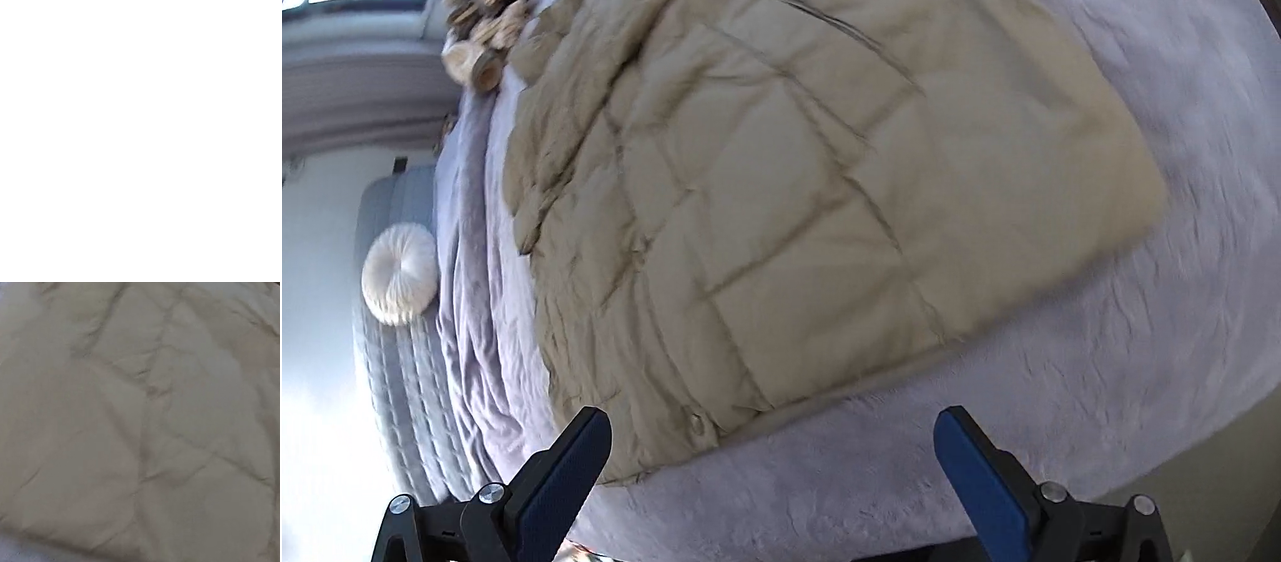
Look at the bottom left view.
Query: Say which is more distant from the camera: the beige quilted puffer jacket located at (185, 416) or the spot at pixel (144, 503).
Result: The beige quilted puffer jacket located at (185, 416).
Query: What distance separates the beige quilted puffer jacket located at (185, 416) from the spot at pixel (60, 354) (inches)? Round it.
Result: Around 3 inches.
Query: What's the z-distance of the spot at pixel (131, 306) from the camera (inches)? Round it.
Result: Around 8 inches.
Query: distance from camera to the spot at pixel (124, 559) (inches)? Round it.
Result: Around 6 inches.
